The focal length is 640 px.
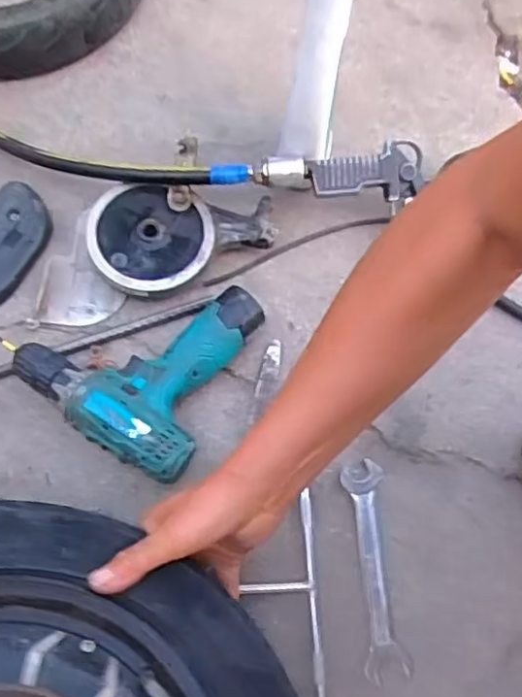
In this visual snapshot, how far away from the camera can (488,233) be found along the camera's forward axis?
36.2 centimetres

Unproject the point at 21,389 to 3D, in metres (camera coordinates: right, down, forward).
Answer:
(-0.232, 0.041, 0.601)

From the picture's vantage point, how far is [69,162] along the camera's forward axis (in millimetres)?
641

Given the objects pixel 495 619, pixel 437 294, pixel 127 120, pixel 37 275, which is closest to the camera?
pixel 437 294

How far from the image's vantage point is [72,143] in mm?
693

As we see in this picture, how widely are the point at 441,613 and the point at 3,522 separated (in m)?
0.371

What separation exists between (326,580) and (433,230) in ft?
1.030

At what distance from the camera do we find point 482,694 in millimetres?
506

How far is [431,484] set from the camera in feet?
1.894

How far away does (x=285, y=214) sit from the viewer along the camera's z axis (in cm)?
67.7

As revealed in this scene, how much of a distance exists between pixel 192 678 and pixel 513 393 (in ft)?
1.325

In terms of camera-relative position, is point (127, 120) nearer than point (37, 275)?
No

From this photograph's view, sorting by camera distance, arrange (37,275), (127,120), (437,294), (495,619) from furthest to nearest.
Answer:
(127,120) > (37,275) > (495,619) > (437,294)

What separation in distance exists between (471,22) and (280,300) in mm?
416

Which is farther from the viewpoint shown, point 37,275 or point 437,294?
point 37,275

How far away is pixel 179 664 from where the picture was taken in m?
0.386

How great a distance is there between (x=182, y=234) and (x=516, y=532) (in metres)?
0.416

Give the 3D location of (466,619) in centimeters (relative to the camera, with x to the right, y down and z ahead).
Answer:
(17.6, 23.4, 53.3)

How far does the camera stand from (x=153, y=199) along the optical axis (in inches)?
24.99

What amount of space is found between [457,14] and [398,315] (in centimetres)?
56.2

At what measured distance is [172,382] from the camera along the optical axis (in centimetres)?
56.5

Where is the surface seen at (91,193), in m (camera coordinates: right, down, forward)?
(-0.175, -0.154, 0.665)

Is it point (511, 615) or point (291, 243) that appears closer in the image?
point (511, 615)
